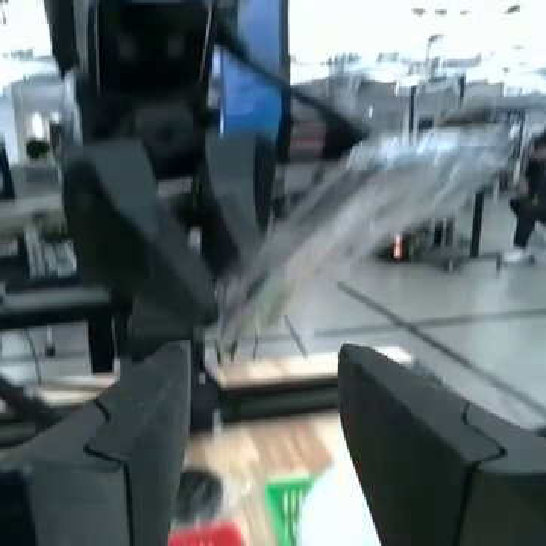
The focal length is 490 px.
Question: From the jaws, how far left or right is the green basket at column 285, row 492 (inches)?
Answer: right: 2.0 in

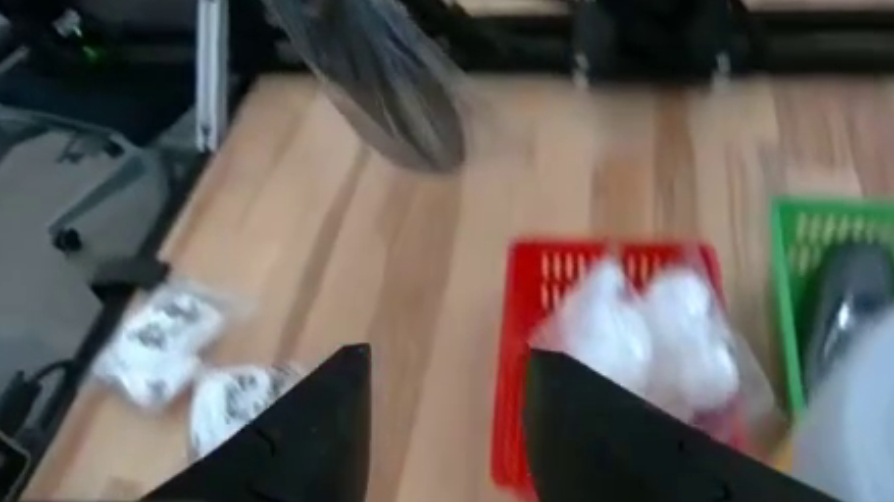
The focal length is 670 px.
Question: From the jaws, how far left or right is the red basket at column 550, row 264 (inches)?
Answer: right: 3.5 in

